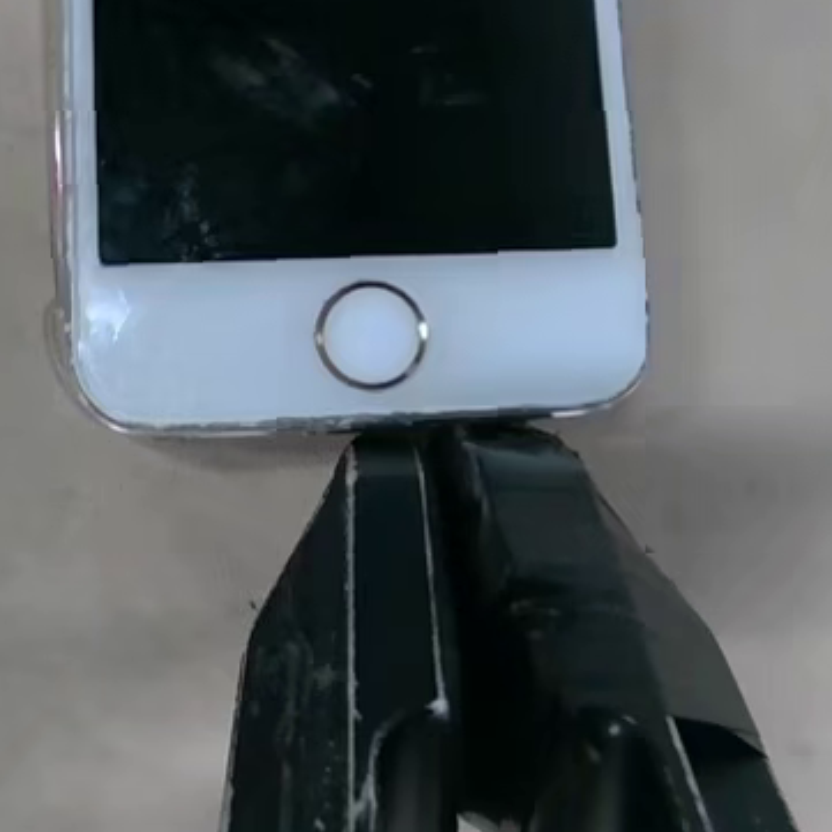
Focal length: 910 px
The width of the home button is 0.4 inches.
